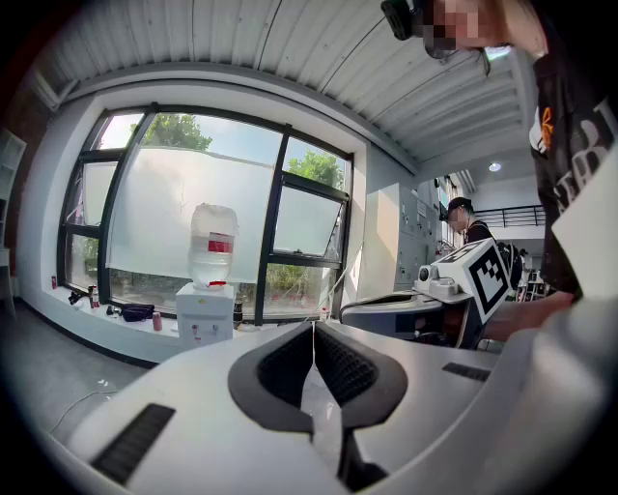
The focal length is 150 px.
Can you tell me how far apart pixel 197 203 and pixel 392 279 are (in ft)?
6.22

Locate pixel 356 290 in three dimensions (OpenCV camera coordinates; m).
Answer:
(0.491, 0.440, 1.509)

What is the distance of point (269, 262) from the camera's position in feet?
4.57

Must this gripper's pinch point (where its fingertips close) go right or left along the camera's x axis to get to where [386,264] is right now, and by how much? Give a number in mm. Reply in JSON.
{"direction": "right", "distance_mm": 662}

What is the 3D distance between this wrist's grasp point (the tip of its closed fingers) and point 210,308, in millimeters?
807

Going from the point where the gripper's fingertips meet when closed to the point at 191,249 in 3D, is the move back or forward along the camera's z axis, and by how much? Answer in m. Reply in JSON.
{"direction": "forward", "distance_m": 0.548}

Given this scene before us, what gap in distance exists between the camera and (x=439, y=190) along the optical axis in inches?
104.21

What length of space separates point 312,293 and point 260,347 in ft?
5.68

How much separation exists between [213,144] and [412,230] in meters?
2.20

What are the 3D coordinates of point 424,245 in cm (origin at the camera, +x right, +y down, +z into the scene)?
(121.1, -5.1, 133.8)

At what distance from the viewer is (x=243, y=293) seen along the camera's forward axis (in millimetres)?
1353

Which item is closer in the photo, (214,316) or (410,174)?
(214,316)

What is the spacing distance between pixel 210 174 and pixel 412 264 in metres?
2.15

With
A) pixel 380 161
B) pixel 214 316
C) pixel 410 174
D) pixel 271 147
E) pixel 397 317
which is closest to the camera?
pixel 397 317

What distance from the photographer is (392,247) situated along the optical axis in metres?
1.18

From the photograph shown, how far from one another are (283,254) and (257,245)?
0.904 feet

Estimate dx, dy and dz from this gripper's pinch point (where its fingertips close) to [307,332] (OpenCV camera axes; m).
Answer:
(-0.011, 0.006, -0.013)

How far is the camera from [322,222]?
1698 millimetres

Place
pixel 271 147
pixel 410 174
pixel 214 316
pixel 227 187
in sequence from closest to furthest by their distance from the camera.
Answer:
pixel 214 316, pixel 227 187, pixel 271 147, pixel 410 174

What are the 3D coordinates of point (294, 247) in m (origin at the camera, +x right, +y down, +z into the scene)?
(-0.176, -0.020, 1.561)

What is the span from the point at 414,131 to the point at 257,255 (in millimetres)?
2575

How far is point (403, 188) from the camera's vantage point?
118.5 cm

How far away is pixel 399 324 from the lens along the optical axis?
0.12 meters

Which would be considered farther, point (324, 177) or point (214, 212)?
point (324, 177)

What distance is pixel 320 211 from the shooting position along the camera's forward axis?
66.15 inches

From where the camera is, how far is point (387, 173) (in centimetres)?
174.1

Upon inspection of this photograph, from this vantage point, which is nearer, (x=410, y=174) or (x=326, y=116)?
(x=326, y=116)
